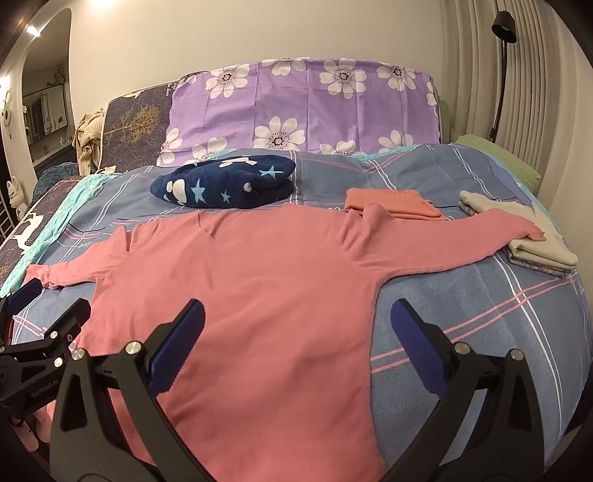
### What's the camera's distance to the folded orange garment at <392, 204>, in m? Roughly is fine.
0.42 meters from the camera.

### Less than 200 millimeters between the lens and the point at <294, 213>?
No

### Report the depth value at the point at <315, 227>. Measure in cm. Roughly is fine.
The point at <315, 227> sits about 37 centimeters away.

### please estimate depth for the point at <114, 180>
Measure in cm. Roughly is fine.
Estimated at 65 centimeters.

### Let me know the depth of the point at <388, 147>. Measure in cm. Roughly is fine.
99 centimeters.

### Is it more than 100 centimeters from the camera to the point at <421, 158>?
No

